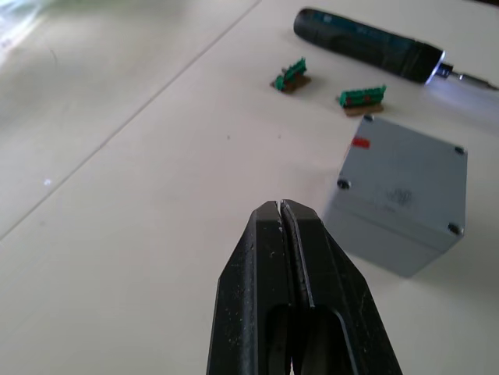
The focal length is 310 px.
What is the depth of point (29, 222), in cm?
21.2
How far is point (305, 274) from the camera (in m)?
0.063
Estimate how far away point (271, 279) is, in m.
0.062
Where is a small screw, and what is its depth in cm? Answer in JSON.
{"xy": [344, 183], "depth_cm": 18.0}
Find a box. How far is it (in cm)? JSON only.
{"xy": [395, 212], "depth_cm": 16.8}
